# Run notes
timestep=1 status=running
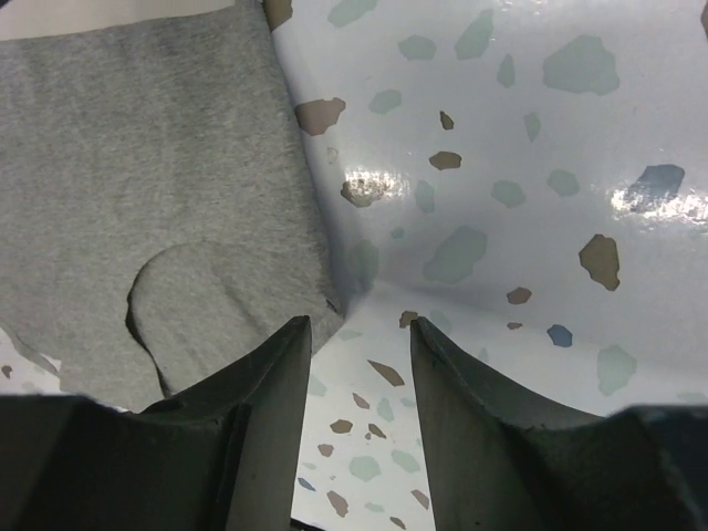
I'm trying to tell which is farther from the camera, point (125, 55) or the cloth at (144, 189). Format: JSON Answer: {"value": "cloth at (144, 189)"}
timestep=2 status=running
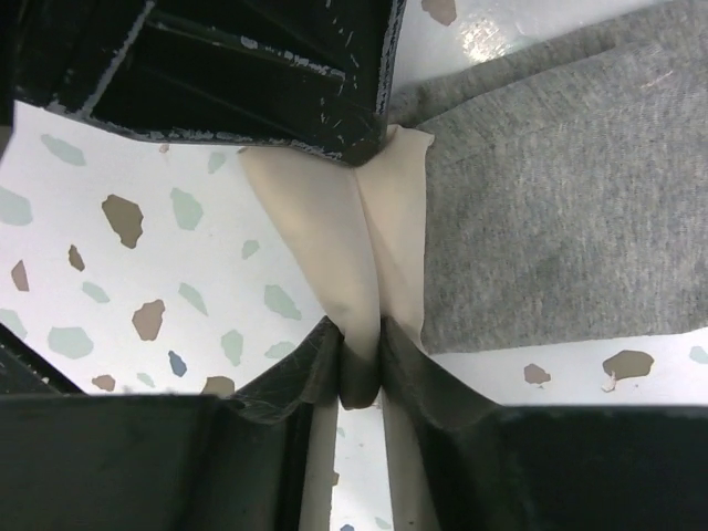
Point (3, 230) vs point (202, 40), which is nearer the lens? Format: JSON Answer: {"value": "point (202, 40)"}
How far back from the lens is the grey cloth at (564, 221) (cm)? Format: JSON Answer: {"value_cm": 13.6}
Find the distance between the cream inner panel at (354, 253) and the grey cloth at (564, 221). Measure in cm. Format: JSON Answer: {"value_cm": 6.7}
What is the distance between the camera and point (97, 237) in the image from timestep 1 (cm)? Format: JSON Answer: {"value_cm": 22.3}
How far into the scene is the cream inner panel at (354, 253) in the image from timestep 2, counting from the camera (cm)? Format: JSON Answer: {"value_cm": 12.6}
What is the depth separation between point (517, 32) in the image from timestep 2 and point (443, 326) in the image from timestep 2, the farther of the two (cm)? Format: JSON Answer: {"value_cm": 2.8}
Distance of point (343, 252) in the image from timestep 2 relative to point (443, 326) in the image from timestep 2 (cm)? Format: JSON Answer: {"value_cm": 4.7}
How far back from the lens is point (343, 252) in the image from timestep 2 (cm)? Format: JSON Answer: {"value_cm": 12.4}
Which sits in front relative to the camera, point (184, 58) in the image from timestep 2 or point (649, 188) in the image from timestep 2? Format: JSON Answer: {"value": "point (184, 58) in the image from timestep 2"}
